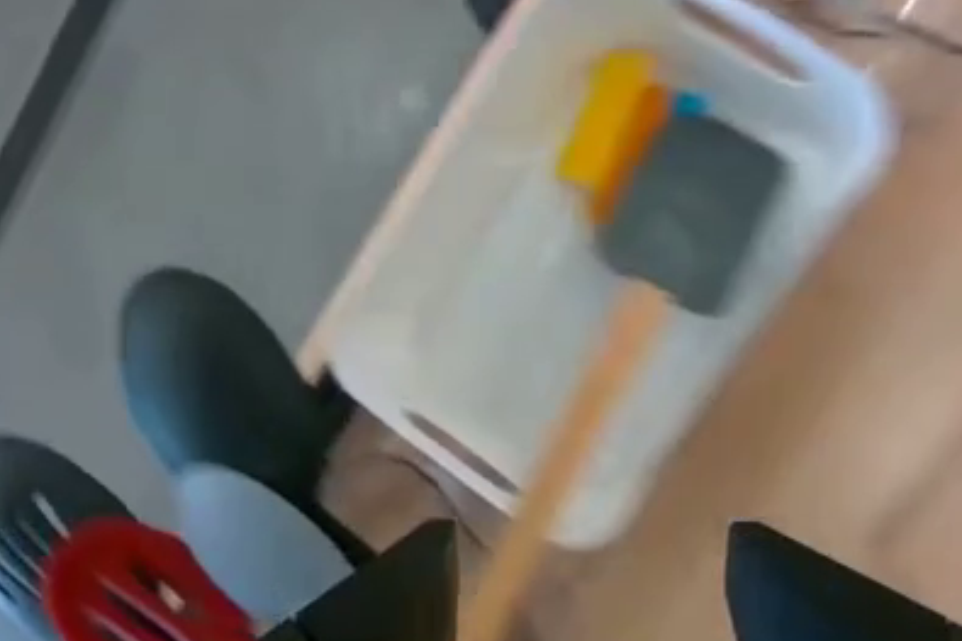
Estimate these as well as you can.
distance from camera to the grey spatula located at <675, 227> (millimeters): 333
planar gripper move to the grey spatula located at <675, 227> (millimeters): 54 right, then 17 up
the tray located at <466, 288> left or right of hand: left
the tray located at <466, 288> axial distance ahead of gripper (millimeters): 281
